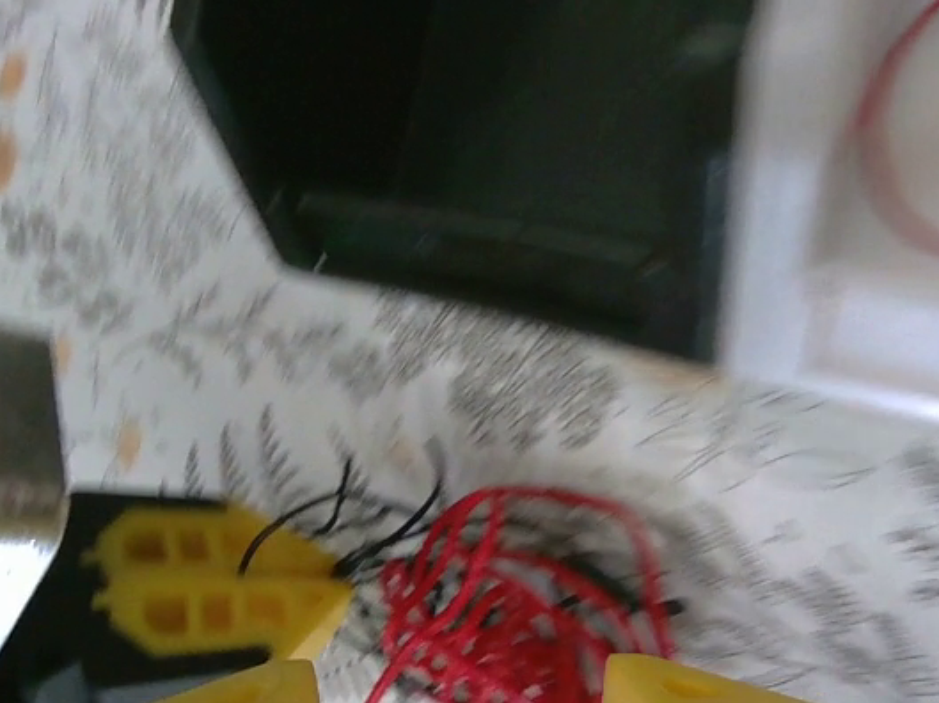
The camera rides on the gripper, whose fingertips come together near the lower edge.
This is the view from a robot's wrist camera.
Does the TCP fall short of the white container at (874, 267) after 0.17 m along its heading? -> No
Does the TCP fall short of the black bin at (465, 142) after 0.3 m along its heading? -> No
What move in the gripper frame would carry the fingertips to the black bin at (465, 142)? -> The TCP reaches the black bin at (465, 142) after a tool-frame translation of 0.004 m right, 0.061 m up and 0.144 m forward.
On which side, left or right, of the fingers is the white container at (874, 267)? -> The white container at (874, 267) is positioned to the gripper's right.
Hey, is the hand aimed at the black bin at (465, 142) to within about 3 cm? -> No
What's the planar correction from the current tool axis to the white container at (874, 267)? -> To center the white container at (874, 267) on the tool axis, the gripper moves 0.091 m right and 0.040 m up.
